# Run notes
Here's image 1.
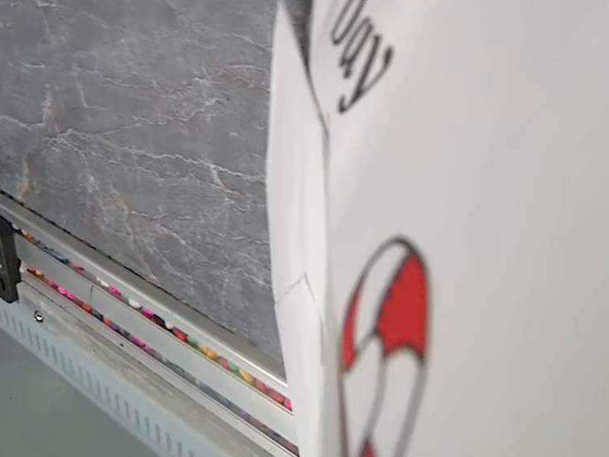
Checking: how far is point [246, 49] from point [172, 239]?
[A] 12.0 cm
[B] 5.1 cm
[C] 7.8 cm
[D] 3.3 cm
[A] 12.0 cm
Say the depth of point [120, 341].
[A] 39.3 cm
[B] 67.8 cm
[A] 39.3 cm
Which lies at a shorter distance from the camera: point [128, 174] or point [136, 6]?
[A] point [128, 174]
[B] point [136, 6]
[B] point [136, 6]
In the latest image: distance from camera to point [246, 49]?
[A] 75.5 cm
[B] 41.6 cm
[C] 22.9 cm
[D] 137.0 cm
[C] 22.9 cm
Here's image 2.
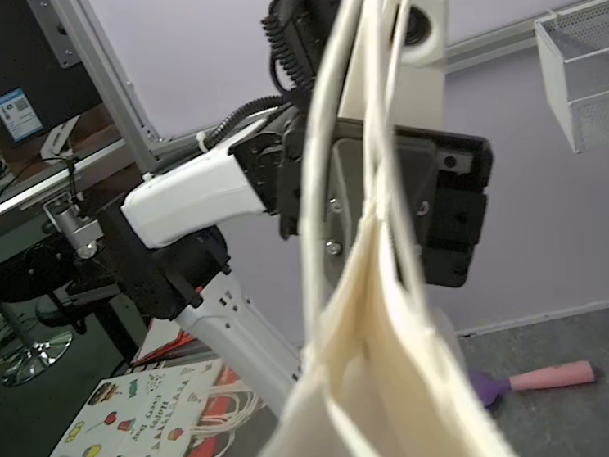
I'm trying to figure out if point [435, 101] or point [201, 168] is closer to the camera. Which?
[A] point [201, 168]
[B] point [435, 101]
[B] point [435, 101]
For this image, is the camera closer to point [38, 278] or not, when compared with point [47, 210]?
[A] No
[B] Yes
[A] No
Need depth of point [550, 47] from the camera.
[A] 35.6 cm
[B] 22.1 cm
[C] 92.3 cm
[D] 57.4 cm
[D] 57.4 cm
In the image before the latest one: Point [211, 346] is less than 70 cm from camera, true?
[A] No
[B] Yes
[B] Yes
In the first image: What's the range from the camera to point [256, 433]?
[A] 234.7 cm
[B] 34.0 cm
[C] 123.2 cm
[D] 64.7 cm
[B] 34.0 cm
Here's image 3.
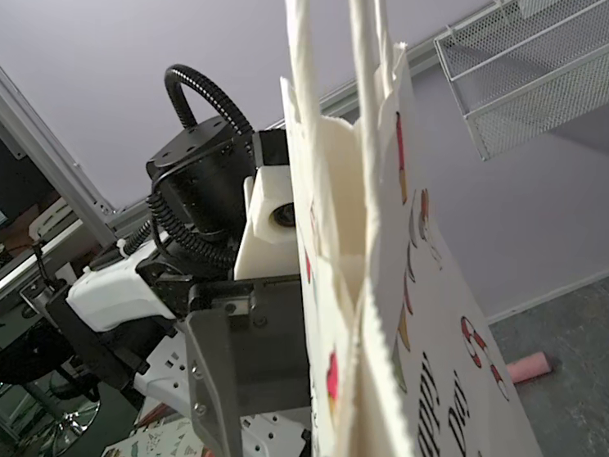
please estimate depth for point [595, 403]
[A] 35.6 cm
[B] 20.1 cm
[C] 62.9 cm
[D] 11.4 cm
[C] 62.9 cm
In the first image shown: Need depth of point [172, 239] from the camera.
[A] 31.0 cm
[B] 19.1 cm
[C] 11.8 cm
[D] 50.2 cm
[A] 31.0 cm
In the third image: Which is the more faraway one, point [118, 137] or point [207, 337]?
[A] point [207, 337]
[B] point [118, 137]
[B] point [118, 137]
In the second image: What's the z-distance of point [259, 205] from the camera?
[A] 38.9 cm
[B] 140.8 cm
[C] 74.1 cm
[A] 38.9 cm
